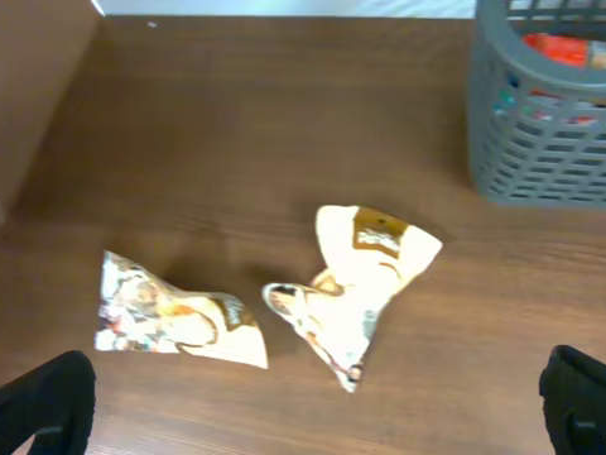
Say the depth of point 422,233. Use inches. approx. 19.3 inches
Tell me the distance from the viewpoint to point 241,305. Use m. approx. 0.479 metres
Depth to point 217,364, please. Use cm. approx. 49.9 centimetres
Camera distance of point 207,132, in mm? approx. 646 millimetres
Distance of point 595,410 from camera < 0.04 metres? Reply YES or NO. NO
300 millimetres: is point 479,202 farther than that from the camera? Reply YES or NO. YES
